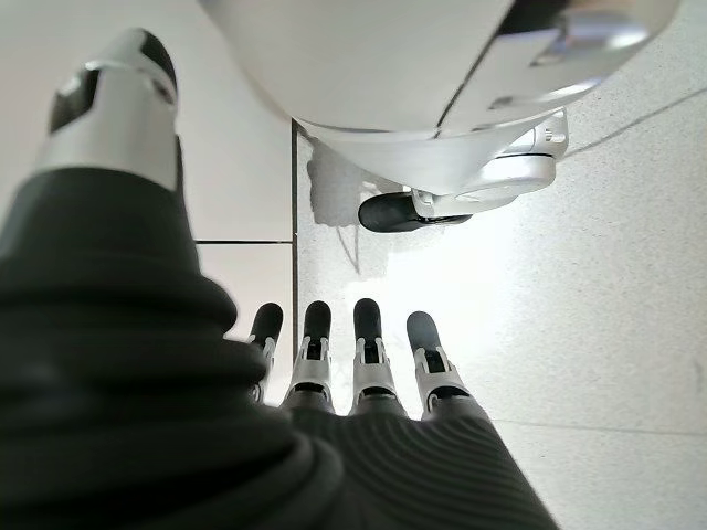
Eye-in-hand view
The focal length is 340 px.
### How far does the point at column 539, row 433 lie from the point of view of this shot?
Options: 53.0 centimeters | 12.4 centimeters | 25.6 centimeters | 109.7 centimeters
53.0 centimeters

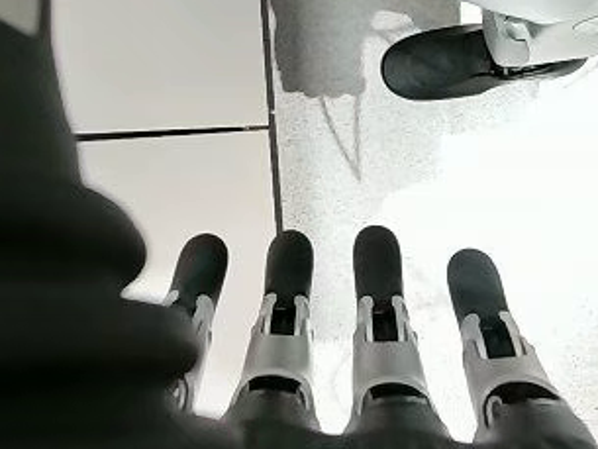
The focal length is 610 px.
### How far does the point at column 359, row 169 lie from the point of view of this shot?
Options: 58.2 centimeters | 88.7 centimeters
58.2 centimeters

